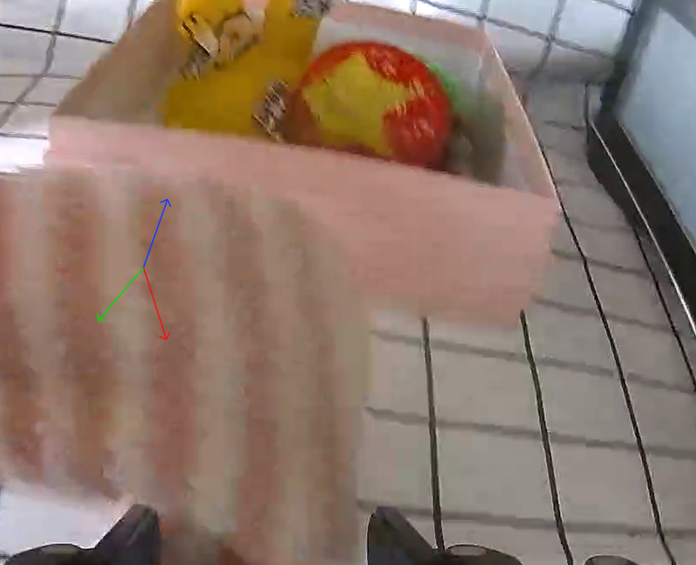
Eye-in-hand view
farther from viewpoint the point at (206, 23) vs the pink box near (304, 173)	point at (206, 23)
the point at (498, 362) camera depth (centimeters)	28
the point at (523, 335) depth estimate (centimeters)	29
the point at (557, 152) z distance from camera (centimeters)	42
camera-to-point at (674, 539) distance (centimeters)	23
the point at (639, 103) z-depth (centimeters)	36
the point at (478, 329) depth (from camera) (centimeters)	29
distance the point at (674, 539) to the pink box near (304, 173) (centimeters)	21
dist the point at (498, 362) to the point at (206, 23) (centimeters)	21
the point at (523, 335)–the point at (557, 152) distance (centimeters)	18
